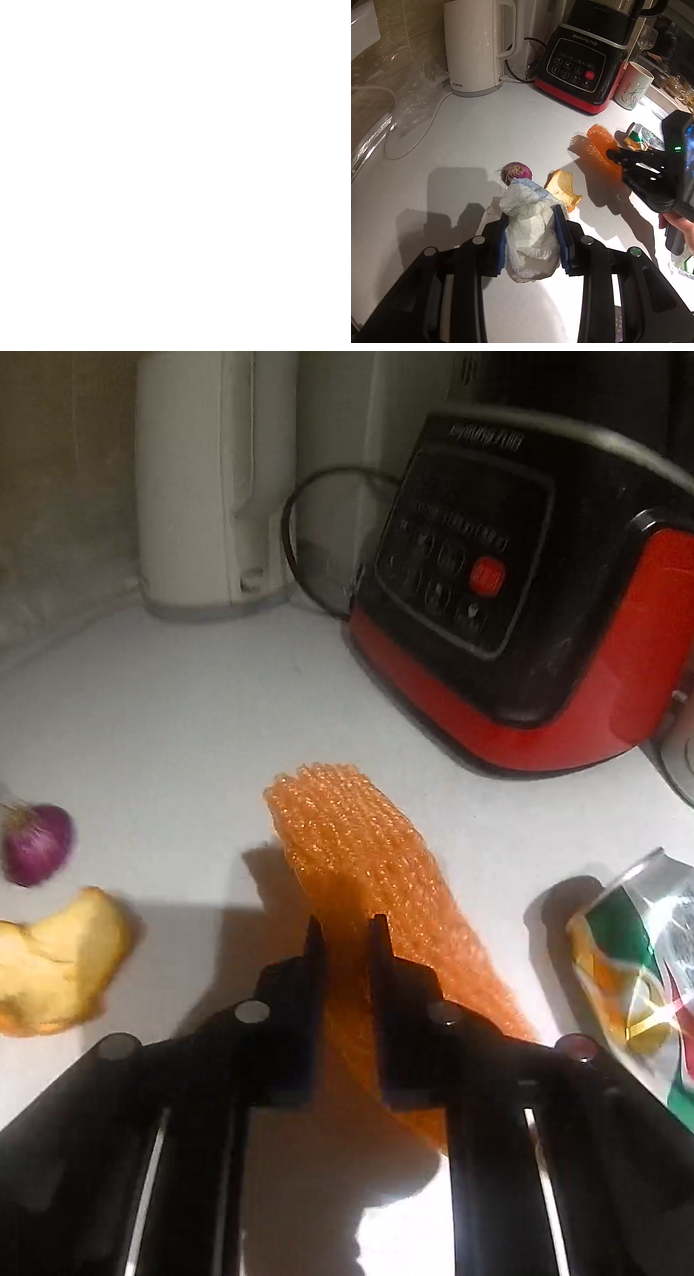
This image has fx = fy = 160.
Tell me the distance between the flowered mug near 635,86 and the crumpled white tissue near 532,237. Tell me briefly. Looks like 461 millimeters.
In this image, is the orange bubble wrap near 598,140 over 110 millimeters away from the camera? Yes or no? Yes
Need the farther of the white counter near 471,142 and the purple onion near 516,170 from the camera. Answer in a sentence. The white counter sits farther back.
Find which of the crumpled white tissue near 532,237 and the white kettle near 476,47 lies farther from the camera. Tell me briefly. Looks like the white kettle.
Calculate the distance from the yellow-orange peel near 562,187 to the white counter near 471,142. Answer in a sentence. My estimate is 180 millimeters.
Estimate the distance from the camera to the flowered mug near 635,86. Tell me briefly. Close to 318 millimeters.
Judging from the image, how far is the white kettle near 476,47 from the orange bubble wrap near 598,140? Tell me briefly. Around 296 millimeters.
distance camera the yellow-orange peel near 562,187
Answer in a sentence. I'd estimate 243 millimeters.
